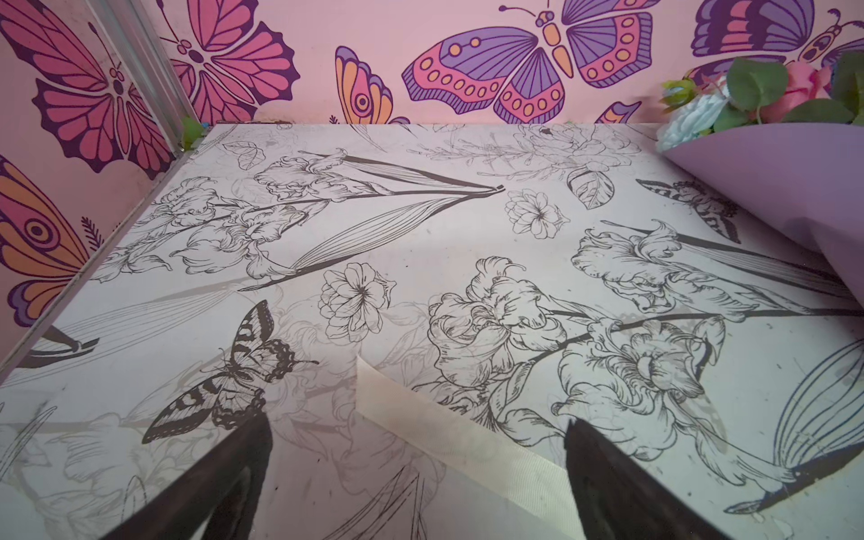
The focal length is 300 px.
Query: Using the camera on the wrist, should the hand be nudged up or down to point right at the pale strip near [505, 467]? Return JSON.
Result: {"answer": "down"}
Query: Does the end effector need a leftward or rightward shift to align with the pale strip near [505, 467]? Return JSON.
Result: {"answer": "right"}
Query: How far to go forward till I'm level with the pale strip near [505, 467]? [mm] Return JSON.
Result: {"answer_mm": 32}
